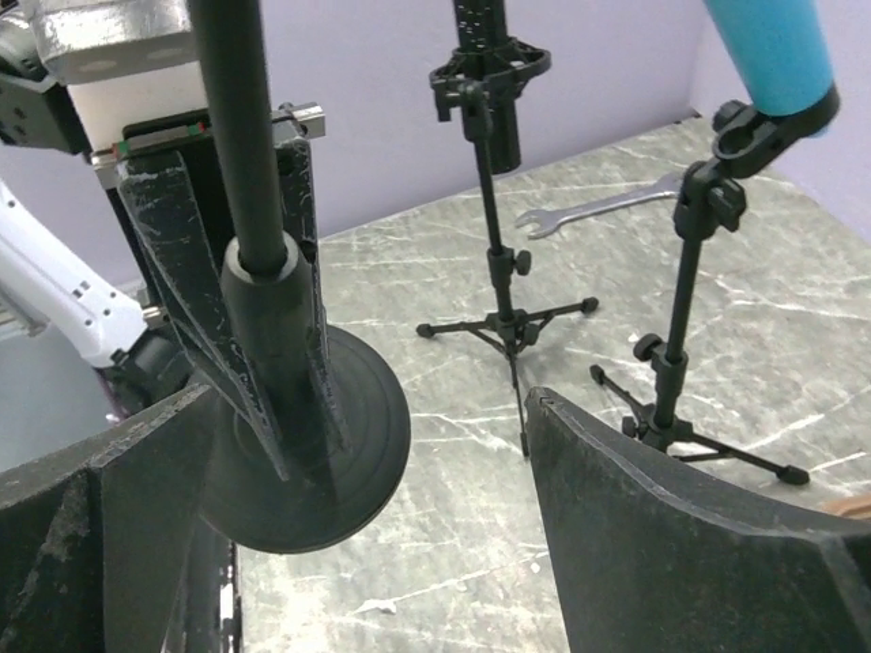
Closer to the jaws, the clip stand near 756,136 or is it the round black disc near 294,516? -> the round black disc
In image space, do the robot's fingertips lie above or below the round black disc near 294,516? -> above
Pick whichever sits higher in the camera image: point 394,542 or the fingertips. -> the fingertips
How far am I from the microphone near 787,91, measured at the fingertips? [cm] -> roughly 24.3cm
